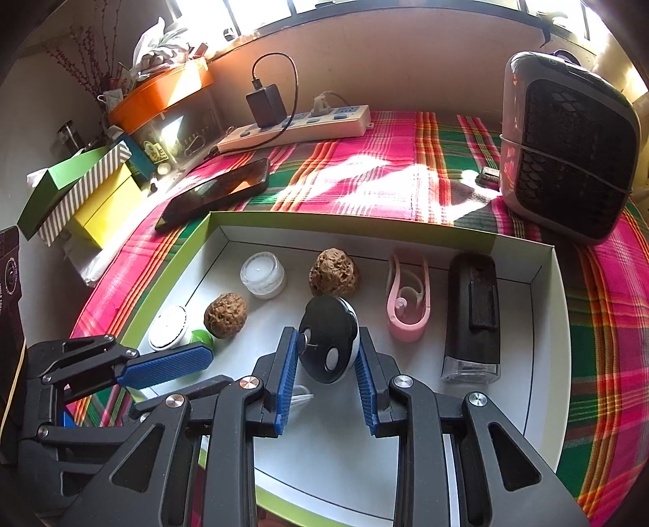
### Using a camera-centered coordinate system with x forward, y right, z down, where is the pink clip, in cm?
(12.0, 4.3, 1.4)

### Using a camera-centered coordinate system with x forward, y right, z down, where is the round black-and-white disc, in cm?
(10.5, 0.3, 3.2)

